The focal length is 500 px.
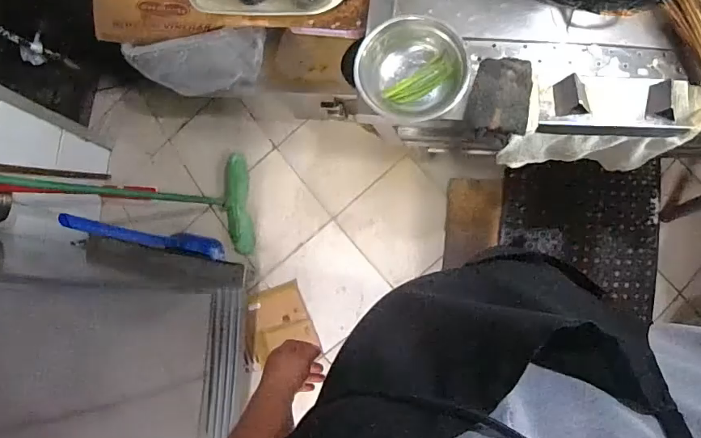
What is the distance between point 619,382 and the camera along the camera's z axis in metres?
0.227

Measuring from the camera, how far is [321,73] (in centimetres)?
125.4

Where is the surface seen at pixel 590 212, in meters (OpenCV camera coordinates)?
(0.691, 0.006, 1.332)

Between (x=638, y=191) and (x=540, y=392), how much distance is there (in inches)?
51.01

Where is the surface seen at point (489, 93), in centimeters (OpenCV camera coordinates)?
(19.9, -17.7, 67.7)

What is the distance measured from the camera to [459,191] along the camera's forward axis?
1417 mm

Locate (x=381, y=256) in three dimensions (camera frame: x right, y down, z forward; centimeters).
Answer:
(8.6, 10.9, 142.7)

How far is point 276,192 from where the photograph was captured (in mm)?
1556

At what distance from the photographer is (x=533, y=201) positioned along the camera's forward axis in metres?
1.388

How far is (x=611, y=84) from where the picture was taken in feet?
2.218

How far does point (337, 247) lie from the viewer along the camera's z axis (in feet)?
4.800

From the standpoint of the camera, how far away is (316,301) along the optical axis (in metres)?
1.448

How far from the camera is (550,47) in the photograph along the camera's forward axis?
745mm
